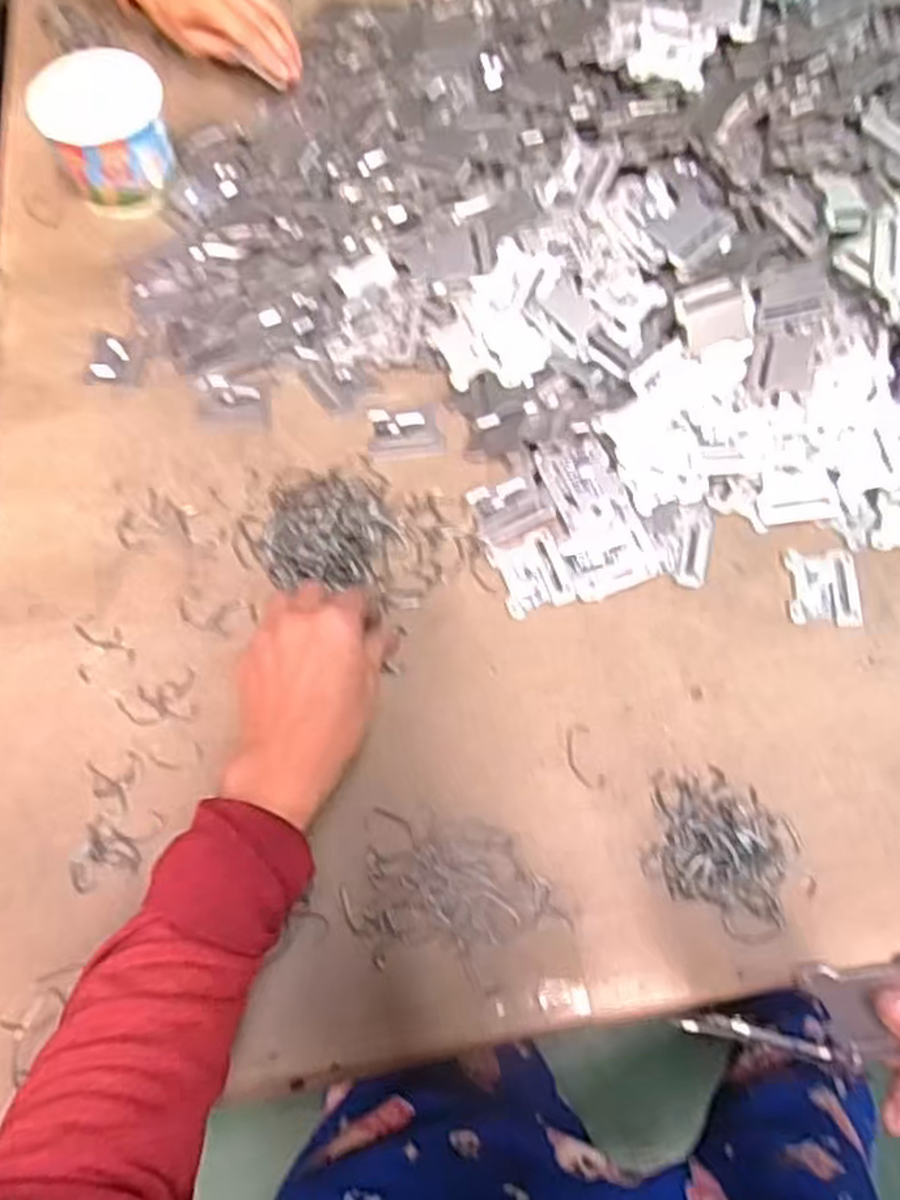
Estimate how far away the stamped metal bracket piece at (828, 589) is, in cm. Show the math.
Edge pixels: (786, 602), (861, 602)
Actual span ≈ 4.7 cm
Span in the image = 861 - 786 = 75 px
Focal length ≈ 880 px
Distance from the camera = focal length × actual span / span in the image = 880 × 4.7 / 75 = 55.1 cm
